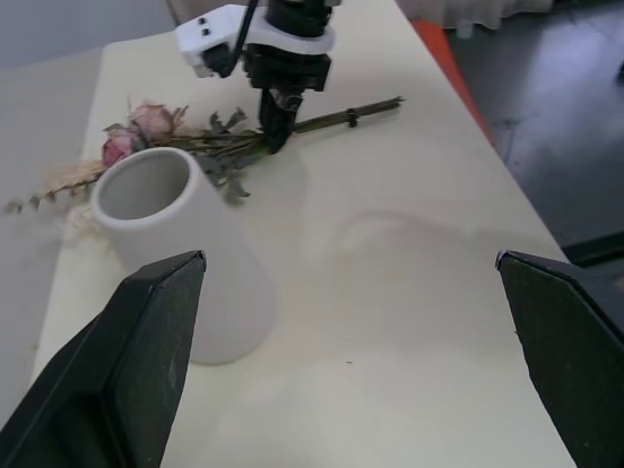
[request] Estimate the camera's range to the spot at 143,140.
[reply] 0.384 meters
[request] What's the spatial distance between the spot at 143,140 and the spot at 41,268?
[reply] 0.149 meters
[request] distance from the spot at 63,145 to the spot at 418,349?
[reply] 0.448 meters
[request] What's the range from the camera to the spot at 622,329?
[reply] 0.065 meters
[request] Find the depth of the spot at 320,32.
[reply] 0.352 meters
